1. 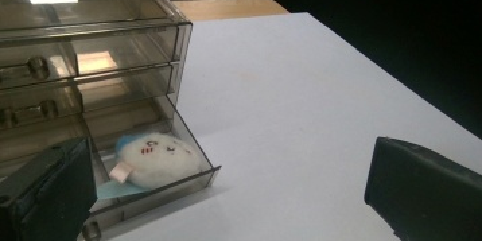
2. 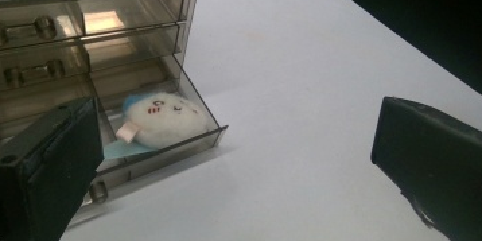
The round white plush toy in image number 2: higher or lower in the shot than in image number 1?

higher

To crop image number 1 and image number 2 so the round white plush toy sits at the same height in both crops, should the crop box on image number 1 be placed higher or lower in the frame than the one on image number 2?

lower

